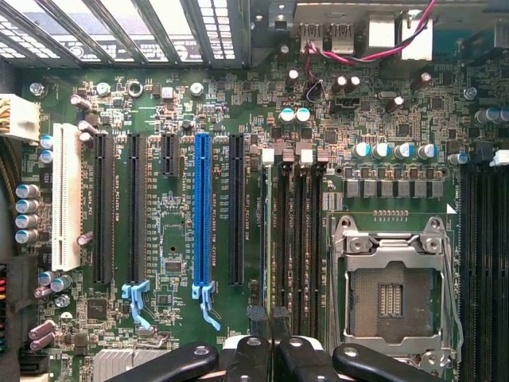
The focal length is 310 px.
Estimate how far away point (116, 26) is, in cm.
15.0
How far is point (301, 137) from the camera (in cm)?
19.8
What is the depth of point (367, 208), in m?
0.197
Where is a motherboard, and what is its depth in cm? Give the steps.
Pixel: (207, 198)
Edge pixels: (37, 219), (460, 218)
Apparent span = √((460 − 37)² + (219 − 218)²) = 423 px
Physical span ≈ 26.8 cm
Distance = focal length × physical span / apparent span = 310 × 26.8 / 423 = 19.6 cm
